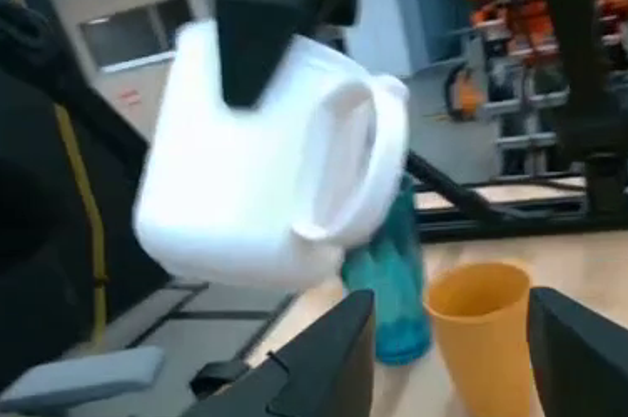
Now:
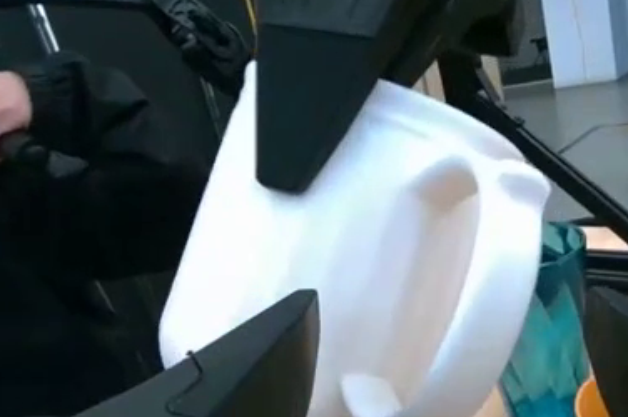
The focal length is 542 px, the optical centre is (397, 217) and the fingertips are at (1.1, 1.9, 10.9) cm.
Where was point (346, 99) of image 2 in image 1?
[277, 47]
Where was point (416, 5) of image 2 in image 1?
out of view
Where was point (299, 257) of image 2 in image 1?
[253, 151]
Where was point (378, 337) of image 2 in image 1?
[310, 199]
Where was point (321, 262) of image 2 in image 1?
[268, 153]
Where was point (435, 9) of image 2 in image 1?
out of view
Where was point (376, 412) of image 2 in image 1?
[319, 233]
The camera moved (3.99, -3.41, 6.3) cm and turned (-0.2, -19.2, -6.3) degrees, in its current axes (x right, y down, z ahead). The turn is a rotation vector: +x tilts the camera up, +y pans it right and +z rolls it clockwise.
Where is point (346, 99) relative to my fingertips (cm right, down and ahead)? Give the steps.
Match in image 1: (277, 47)
Lens distortion: small
Corrected for the turn = (277, 47) rotated by (0.2, 19.2, 6.3) degrees = (480, 45)
Shift in x = 480 - 346 = 134 px
Pixels from centre = 480 - 397 = 83 px
Depth = (focal length * move right - pixels from centre * move ahead) / shift = (542 * 3.99 - 83 * 6.3) / 134 = (2162.58 - 522.9) / 134 = 1639.68 / 134 = 12.2 cm
Right of the camera = (x - centre x) * depth / focal length = (346 - 397) * 12.2 / 542 = -1.1 cm
Down from the camera = (y - centre y) * depth / focal length = (99 - 217) * 12.2 / 542 = -2.7 cm
From the fingertips = (right, down, depth) - fingertips = (-1.1, -2.7, 12.2) - (1.1, 1.9, 10.9) = (-2.2, -4.6, 1.3) cm
If I closed now, would that point be between the fingertips? no
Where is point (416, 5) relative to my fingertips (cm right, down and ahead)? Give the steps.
Match in image 1: out of view, so can't triangulate
Depth by eye: about 11.8 cm
Right of the camera = (x - centre x) * depth / focal length = (416 - 397) * 11.8 / 542 = 0.4 cm
Down from the camera = (y - centre y) * depth / focal length = (5 - 217) * 11.8 / 542 = -4.6 cm
From the fingertips = (right, down, depth) - fingertips = (0.4, -4.6, 11.8) - (1.1, 1.9, 10.9) = (-0.7, -6.5, 0.9) cm
If I closed now, would that point be between the fingertips? no
